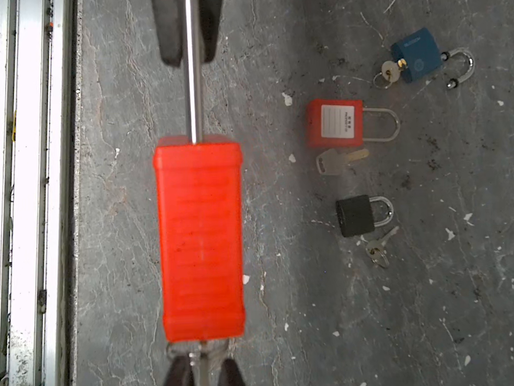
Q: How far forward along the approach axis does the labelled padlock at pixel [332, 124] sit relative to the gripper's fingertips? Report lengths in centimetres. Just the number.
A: 23.5
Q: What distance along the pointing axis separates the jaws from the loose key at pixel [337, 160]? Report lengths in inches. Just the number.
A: 9.4
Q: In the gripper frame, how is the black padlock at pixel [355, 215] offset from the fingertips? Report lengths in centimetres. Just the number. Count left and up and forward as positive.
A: (-14.2, -9.2, 20.9)
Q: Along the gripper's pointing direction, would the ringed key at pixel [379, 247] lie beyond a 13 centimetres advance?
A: Yes
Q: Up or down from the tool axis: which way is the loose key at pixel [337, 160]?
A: down
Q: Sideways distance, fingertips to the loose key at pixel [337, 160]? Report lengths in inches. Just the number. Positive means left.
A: -5.1
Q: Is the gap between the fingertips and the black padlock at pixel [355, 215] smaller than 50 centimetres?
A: Yes
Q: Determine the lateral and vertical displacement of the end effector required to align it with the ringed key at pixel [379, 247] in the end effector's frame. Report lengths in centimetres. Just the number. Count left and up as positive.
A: (-16.7, -12.1)
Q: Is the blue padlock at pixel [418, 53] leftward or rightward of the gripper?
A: right
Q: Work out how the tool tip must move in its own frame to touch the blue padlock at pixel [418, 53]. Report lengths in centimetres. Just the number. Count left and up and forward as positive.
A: (-20.4, 3.1, 27.7)
